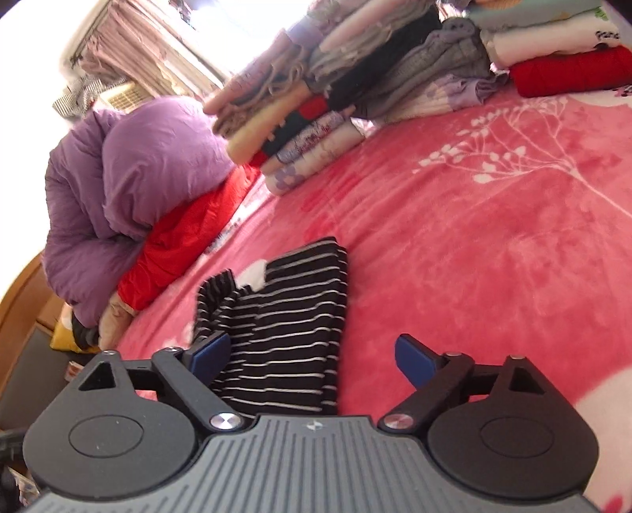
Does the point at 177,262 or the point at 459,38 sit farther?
the point at 177,262

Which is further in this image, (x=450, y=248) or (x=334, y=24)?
(x=334, y=24)

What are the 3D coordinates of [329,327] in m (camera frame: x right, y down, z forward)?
(0.011, 0.046, 0.215)

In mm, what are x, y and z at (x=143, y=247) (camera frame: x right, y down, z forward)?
(-516, -55, 785)

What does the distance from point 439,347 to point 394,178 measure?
0.674 feet

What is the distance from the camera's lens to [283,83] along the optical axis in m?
0.40

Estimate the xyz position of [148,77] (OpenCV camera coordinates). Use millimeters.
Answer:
(-1321, -1497, 1704)

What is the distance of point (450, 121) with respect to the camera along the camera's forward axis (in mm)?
312

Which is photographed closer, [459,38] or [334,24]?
[459,38]

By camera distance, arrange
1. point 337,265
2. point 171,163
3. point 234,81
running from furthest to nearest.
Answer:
1. point 171,163
2. point 234,81
3. point 337,265

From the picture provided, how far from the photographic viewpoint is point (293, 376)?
0.20m

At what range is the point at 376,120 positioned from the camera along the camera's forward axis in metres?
0.44

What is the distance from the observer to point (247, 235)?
0.52 metres

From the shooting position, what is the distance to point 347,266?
251 mm

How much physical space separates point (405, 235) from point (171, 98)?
80.1 centimetres

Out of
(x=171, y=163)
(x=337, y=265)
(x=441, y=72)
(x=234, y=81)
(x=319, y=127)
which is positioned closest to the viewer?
(x=337, y=265)

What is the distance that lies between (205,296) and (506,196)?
12.56 inches

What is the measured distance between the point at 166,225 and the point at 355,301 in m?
0.65

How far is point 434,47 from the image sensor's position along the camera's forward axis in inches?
10.68

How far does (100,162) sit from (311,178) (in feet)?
2.23

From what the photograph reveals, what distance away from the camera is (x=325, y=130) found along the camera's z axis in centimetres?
44.8

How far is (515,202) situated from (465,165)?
0.08 metres

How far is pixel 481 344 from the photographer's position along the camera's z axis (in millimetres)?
143
